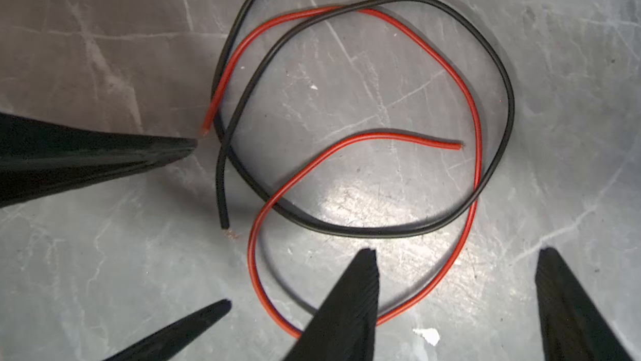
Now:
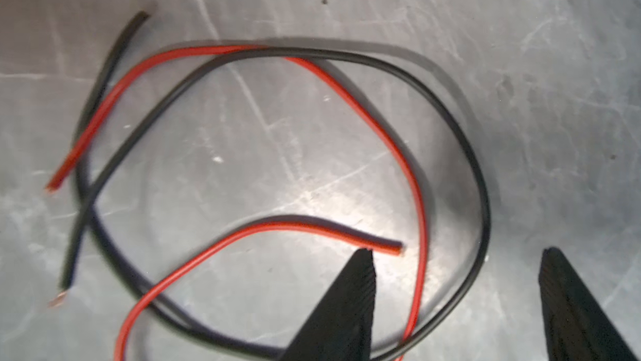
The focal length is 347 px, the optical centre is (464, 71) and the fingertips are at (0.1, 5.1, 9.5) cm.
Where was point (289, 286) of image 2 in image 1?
[374, 180]
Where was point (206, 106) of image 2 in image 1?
[303, 47]
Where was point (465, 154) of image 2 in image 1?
[501, 68]
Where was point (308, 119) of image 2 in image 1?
[382, 50]
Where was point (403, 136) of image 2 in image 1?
[454, 58]
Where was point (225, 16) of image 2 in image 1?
out of view
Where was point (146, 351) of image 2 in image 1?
[265, 244]
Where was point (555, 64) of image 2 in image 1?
out of view
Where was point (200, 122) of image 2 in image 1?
[299, 60]
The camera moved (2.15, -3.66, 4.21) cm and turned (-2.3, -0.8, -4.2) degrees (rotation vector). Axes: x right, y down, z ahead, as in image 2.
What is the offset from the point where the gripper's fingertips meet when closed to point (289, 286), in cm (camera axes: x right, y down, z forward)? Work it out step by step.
Same point in image 1: (374, 180)
Lens distortion: small
With the camera's turn undone = (374, 180) rotated by (2.3, 0.8, 4.2) degrees = (373, 158)
Parallax in y = 158 - 286 = -128 px
Pixels from centre = 158 - 71 = 87 px
Depth = (focal length * move down - pixels from centre * move ahead) / parallax = (347 * (-3.66) - 87 * 4.21) / (-128) = (-1270.02 - 366.27) / (-128) = -1636.29 / (-128) = 12.8 cm
Right of the camera: about -6.5 cm
Down from the camera: about 7.4 cm
Offset = (right, down, depth) - fingertips = (-6.5, 7.4, 12.8) - (0.1, 5.1, 9.5) = (-6.6, 2.3, 3.3) cm
Would the fingertips close on that exact spot? no
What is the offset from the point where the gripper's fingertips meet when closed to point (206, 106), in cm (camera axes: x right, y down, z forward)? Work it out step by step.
Same point in image 1: (303, 47)
Lens distortion: small
With the camera's turn undone = (303, 47) rotated by (2.3, 0.8, 4.2) degrees = (311, 22)
Parallax in x = 311 - 206 = 105 px
Pixels from centre = 311 - 464 = -153 px
Depth = (focal length * move right - pixels from centre * move ahead) / parallax = (347 * 2.15 - (-153) * 4.21) / 105 = (746.05 - (-644.13)) / 105 = 1390.18 / 105 = 13.2 cm
Right of the camera = (x - centre x) * depth / focal length = (206 - 464) * 13.2 / 347 = -9.8 cm
Down from the camera = (y - centre y) * depth / focal length = (106 - 71) * 13.2 / 347 = 1.3 cm
Offset = (right, down, depth) - fingertips = (-9.8, 1.3, 13.2) - (0.1, 5.1, 9.5) = (-9.9, -3.8, 3.7) cm
Would the fingertips close on that exact spot? no
